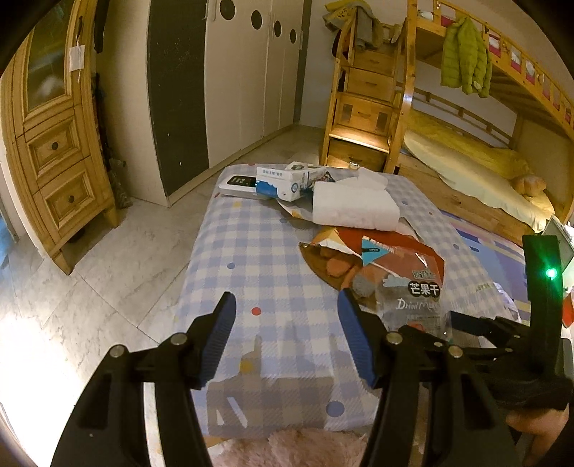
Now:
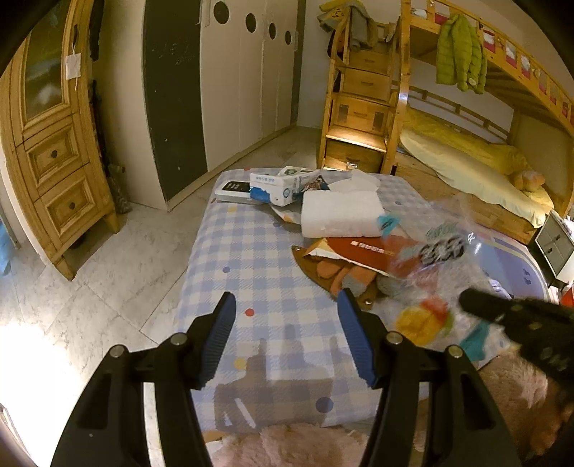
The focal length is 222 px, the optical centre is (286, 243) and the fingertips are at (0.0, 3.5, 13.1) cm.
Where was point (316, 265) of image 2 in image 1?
[326, 262]
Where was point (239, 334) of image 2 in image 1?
[245, 334]
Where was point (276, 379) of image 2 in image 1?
[284, 382]
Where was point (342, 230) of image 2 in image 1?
[354, 219]
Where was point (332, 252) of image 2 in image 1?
[343, 245]
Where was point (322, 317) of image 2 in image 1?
[331, 317]
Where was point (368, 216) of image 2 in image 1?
[381, 207]
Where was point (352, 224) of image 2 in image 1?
[365, 214]
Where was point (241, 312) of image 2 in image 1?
[247, 311]
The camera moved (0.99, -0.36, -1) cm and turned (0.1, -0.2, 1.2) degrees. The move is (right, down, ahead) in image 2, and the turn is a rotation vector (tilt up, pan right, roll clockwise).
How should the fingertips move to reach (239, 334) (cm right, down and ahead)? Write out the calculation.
Same point in image 1: (245, 334)
Lens distortion: small
Corrected for the turn = (245, 334) rotated by (-0.1, 0.2, -1.2) degrees = (248, 335)
Shift in x = 248 - 239 = 9 px, too small to triangulate
Estimated depth: about 19.2 cm
Right of the camera: about -4.4 cm
Down from the camera: about 8.6 cm
Offset = (right, down, depth) - fingertips = (-4.4, 8.6, 19.2) - (0.0, 3.5, 13.1) = (-4.4, 5.1, 6.1) cm
Between the fingers? no
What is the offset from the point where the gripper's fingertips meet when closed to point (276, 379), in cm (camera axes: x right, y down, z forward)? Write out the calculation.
Same point in image 1: (284, 382)
Lens distortion: too large to triangulate
Estimated depth: about 16.1 cm
Right of the camera: about -0.8 cm
Down from the camera: about 11.4 cm
Offset = (right, down, depth) - fingertips = (-0.8, 11.4, 16.1) - (0.0, 3.5, 13.1) = (-0.8, 7.9, 3.0) cm
Between the fingers? no
